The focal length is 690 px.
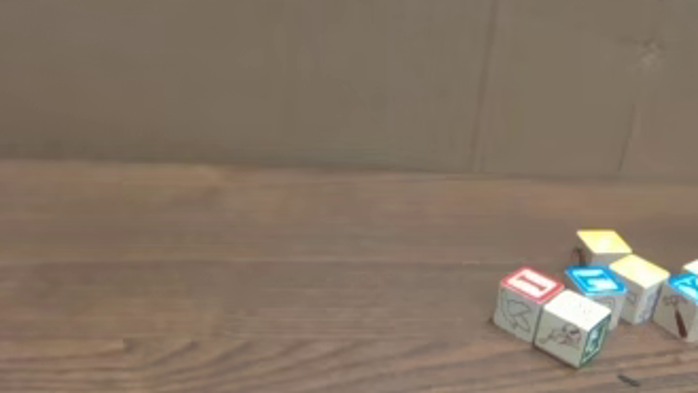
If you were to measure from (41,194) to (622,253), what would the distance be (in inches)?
17.05

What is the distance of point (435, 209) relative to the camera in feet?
1.85

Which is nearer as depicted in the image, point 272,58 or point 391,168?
point 272,58

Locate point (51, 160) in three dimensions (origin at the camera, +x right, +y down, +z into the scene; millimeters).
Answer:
(-252, -30, 610)

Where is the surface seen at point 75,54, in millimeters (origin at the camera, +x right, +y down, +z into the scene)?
(-221, -114, 586)

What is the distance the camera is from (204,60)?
1.938ft

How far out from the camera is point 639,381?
377 millimetres

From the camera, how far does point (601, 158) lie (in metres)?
0.64

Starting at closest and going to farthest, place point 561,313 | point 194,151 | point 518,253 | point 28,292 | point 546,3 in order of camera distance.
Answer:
1. point 561,313
2. point 28,292
3. point 518,253
4. point 546,3
5. point 194,151

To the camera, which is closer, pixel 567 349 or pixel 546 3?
pixel 567 349

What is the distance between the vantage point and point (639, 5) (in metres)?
0.58

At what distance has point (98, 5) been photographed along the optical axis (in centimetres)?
57.1

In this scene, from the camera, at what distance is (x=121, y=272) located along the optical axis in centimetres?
45.3

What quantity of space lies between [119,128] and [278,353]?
31.1 centimetres

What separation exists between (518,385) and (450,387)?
39 millimetres

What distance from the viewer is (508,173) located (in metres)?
0.64

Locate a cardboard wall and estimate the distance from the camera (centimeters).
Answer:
[355, 15], 57.9 centimeters

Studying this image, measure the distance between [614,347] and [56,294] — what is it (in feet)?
1.12
